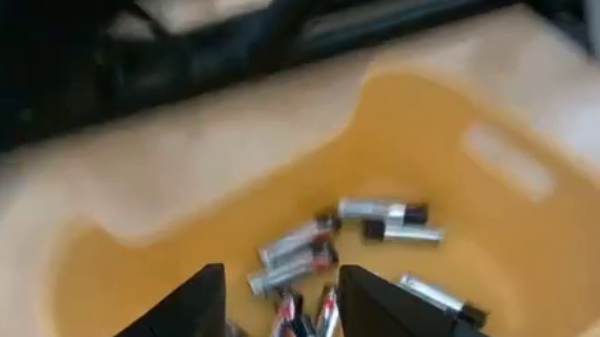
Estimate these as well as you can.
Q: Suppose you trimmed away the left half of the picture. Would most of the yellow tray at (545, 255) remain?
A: yes
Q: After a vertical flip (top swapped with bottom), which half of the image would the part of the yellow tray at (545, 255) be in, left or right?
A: right
